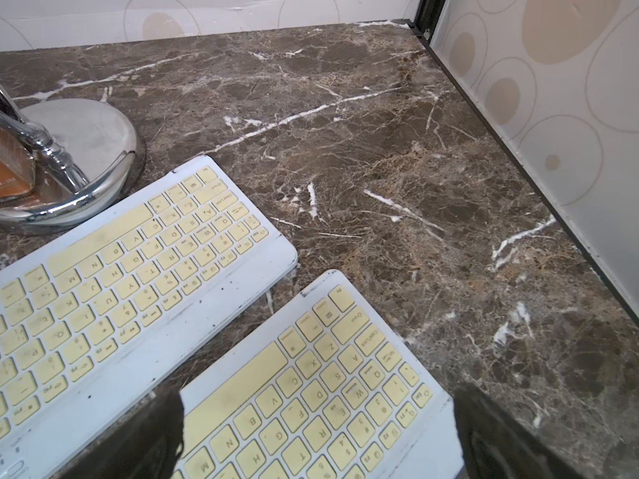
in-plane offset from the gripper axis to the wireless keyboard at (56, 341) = 18.4 cm to the left and 5.5 cm down
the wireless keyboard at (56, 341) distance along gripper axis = 7.9 cm
